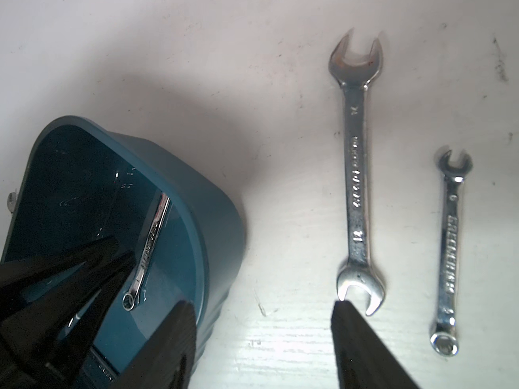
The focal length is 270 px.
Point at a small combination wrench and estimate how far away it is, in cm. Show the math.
Position in the image: (449, 252)
Edge pixels: (446, 356), (455, 164)
Size in pixels = sqrt((455 - 446)^2 + (356 - 164)^2) = 192 px
Physical size: about 9.4 cm
Depth = focal length * physical size / size in pixels = 270 * 9.4 / 192 = 13.2 cm
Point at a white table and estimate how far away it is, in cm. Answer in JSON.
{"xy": [167, 29], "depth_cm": 22.0}
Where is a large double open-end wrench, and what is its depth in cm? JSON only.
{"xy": [357, 174], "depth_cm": 15.6}
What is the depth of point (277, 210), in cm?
18.0
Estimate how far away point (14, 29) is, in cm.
32.0
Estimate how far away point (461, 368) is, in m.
0.14
